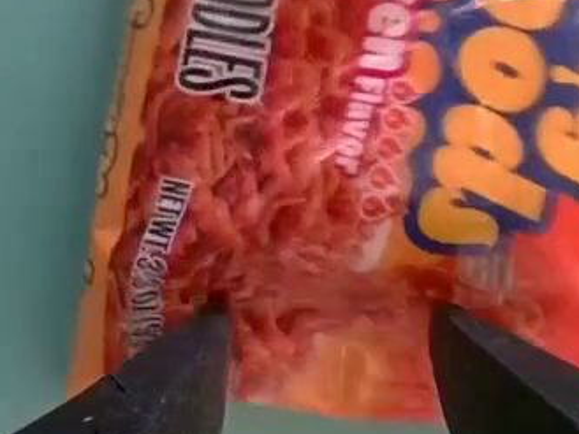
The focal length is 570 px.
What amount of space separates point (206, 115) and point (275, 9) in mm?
21

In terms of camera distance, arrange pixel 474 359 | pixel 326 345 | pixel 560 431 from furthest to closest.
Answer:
pixel 326 345 → pixel 474 359 → pixel 560 431

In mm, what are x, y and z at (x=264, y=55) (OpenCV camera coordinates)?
(-4, -27, 98)

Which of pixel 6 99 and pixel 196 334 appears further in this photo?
pixel 6 99

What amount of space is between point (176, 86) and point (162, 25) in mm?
11

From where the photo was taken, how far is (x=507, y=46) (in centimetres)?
9.8

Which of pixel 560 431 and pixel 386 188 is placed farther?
pixel 386 188

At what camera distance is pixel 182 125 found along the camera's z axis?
100 mm

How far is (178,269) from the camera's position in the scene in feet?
0.332

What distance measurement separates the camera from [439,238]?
10.2cm

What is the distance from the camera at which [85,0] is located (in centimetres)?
11.4

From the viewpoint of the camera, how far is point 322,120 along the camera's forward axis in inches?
3.89

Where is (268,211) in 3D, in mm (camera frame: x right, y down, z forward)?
(-4, -1, 100)

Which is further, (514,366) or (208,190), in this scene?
(208,190)

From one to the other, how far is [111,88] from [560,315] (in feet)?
0.321

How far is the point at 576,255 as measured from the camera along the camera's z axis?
10.3cm

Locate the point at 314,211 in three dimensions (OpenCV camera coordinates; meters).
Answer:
(0.004, -0.001, 0.100)

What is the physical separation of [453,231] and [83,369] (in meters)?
0.073

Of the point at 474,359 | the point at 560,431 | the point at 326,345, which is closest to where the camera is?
the point at 560,431

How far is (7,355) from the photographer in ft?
0.386

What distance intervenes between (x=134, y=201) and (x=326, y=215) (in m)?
0.034

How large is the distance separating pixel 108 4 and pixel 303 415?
0.103 metres

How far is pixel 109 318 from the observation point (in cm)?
10.4
